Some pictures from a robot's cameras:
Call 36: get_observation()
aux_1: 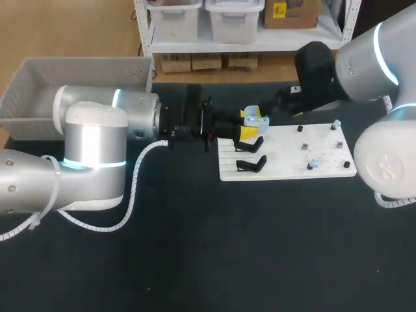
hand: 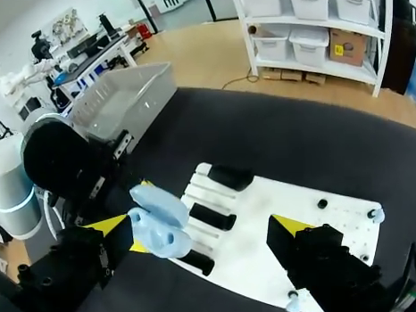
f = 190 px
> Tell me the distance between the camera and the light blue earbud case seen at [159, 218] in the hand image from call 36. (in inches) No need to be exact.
I'd estimate 5 inches.
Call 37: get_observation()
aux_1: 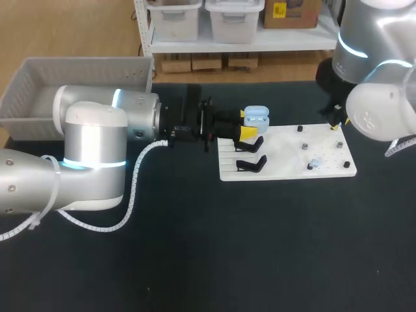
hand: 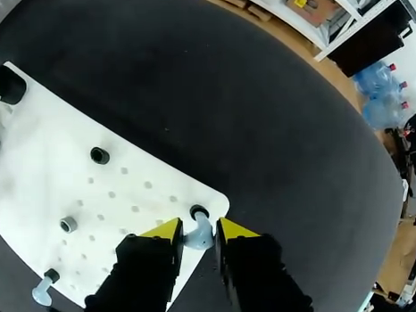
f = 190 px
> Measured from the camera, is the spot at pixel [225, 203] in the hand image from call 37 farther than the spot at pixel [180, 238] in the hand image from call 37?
yes
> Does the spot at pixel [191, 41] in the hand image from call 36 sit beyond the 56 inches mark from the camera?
yes
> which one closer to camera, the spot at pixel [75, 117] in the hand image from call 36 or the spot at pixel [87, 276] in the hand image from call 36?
Should be the spot at pixel [87, 276] in the hand image from call 36.
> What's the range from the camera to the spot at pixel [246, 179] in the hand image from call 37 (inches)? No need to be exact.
Roughly 6 inches.
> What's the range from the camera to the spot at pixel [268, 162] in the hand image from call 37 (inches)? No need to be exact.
Maybe 6 inches.
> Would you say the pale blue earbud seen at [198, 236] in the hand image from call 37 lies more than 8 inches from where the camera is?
no
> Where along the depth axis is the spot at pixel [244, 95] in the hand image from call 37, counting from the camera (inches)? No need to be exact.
The depth is 6 inches.
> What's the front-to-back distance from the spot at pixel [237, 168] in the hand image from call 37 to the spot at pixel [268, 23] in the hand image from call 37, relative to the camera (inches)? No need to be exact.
That's about 38 inches.
